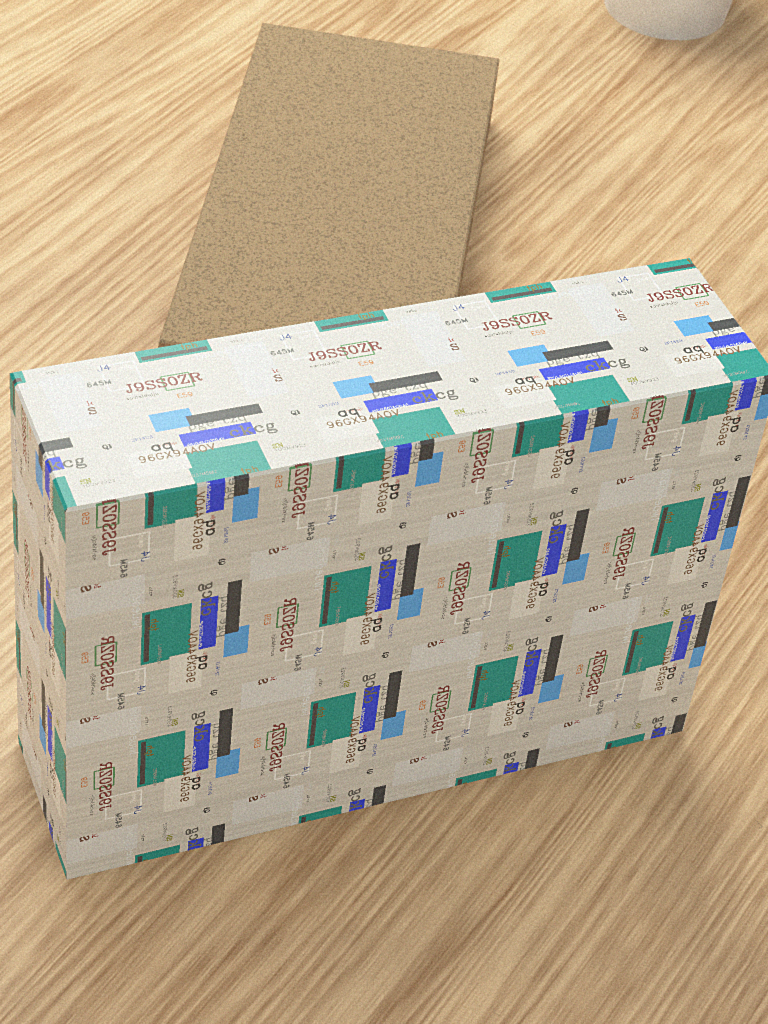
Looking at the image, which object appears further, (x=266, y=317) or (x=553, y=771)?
(x=266, y=317)

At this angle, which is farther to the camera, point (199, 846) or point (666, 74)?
point (666, 74)

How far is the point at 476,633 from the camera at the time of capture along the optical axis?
0.70 metres

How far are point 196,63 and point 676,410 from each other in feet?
1.45

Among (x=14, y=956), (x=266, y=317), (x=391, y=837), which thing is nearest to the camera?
(x=14, y=956)

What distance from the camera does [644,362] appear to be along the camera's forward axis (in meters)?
0.67

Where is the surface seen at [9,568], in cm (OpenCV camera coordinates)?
(-12.8, 1.9, 80.0)

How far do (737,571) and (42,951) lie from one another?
0.29 metres

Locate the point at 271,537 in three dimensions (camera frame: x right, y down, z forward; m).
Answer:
(-0.031, 0.007, 0.636)

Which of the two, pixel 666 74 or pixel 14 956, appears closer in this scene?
pixel 14 956

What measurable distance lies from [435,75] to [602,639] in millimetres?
347

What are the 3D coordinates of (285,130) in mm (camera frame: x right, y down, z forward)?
(-40, -154, 946)

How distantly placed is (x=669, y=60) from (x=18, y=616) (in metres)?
0.50

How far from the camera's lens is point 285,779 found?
2.336ft

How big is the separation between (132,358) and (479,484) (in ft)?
0.34

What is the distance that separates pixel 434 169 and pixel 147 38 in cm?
18.3

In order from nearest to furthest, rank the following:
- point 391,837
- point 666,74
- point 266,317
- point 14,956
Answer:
point 14,956, point 391,837, point 266,317, point 666,74

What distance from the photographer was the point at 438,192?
92.5 centimetres

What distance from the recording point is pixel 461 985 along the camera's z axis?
0.69 meters

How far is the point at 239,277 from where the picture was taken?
0.87 metres

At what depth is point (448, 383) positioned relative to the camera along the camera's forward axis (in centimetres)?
65.2

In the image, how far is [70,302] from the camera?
907mm

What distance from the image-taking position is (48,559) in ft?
2.09
